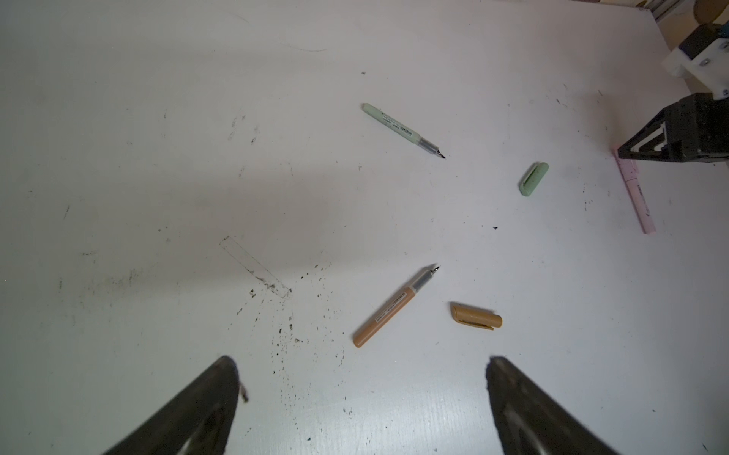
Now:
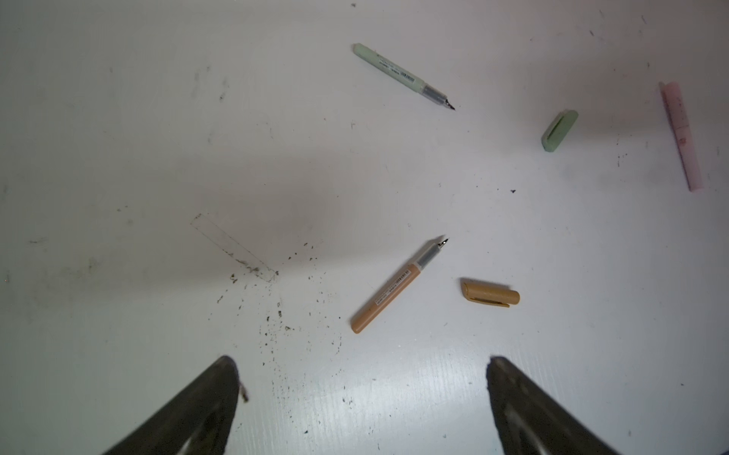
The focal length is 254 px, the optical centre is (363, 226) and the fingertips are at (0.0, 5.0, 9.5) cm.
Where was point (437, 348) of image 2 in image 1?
[429, 365]
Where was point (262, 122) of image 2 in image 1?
[284, 162]
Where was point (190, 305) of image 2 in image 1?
[213, 315]
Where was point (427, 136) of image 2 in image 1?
[422, 179]
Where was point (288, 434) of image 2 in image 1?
[293, 441]
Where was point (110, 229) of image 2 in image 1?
[150, 246]
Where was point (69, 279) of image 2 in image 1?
[111, 287]
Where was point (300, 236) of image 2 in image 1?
[311, 259]
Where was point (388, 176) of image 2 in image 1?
[388, 211]
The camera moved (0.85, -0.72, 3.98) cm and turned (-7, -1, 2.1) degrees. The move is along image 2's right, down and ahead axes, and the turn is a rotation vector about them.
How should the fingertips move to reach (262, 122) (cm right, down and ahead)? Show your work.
Match in image 1: (284, 162)
Lens distortion: small
Corrected for the turn = (284, 162) rotated by (7, 1, -2.1) degrees = (283, 131)
Disparity in x = 283 - 262 = 21 px
Pixels from centre = 283 - 363 = -80 px
Depth = (focal length · move right - pixels from centre · move ahead) / disparity = (254 · 0.85 - (-80) · 3.98) / 21 = (215.9 - (-318.4)) / 21 = 534.3 / 21 = 25.4 cm
Right of the camera ≈ -10.2 cm
Down from the camera ≈ -9.8 cm
Offset = (right, down, depth) - fingertips = (-10.2, -9.8, 25.4) - (0.0, 5.0, 9.5) = (-10.2, -14.8, 15.9) cm
Between the fingers? no
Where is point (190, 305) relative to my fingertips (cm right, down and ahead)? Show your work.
Match in image 1: (213, 315)
Lens distortion: small
Corrected for the turn = (213, 315) rotated by (7, 1, -2.1) degrees = (227, 286)
Disparity in x = 227 - 190 = 37 px
Pixels from centre = 227 - 363 = -136 px
Depth = (focal length · move right - pixels from centre · move ahead) / disparity = (254 · 0.85 - (-136) · 3.98) / 37 = (215.9 - (-541.28)) / 37 = 757.18 / 37 = 20.5 cm
Right of the camera ≈ -14.1 cm
Down from the camera ≈ 6.0 cm
Offset = (right, down, depth) - fingertips = (-14.1, 6.0, 20.5) - (0.0, 5.0, 9.5) = (-14.1, 1.0, 11.0) cm
Between the fingers? no
